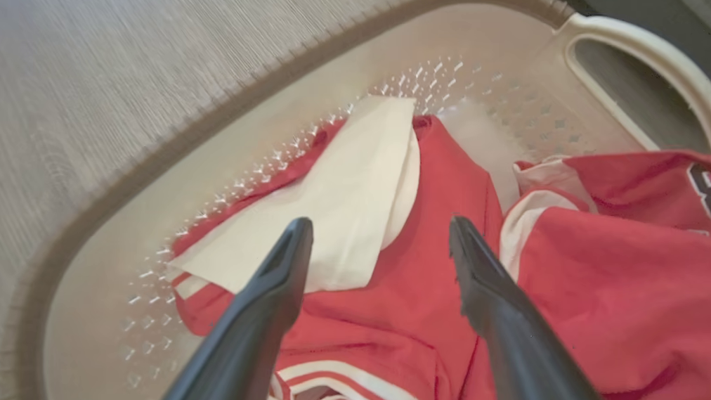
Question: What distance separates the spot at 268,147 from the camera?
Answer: 0.178 m.

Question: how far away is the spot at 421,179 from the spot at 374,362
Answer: 0.095 m.

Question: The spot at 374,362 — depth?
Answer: 0.166 m.

